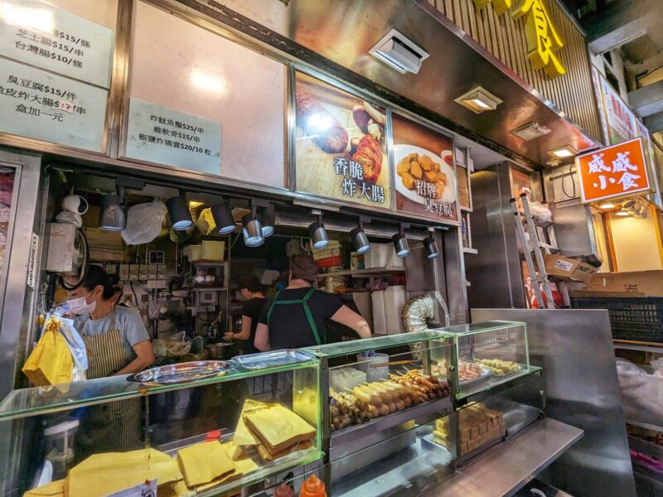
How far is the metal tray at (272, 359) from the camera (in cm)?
128.7
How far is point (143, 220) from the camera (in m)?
1.70
